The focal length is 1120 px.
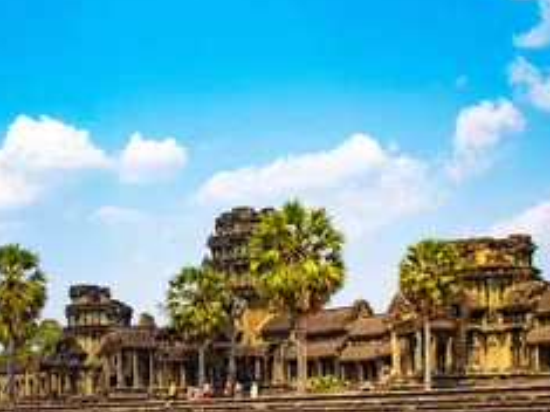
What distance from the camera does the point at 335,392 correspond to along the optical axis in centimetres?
7141

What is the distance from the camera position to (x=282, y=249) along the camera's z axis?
72.1m

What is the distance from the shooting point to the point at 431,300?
73.3m

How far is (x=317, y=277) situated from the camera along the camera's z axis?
230 feet

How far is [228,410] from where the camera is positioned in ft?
220

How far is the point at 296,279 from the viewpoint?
6981 cm

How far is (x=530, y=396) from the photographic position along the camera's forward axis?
5329 cm

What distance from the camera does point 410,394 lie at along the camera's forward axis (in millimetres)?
59666

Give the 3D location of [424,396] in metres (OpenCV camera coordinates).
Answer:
(7.51, 9.74, 58.35)

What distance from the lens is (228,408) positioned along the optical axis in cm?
6744
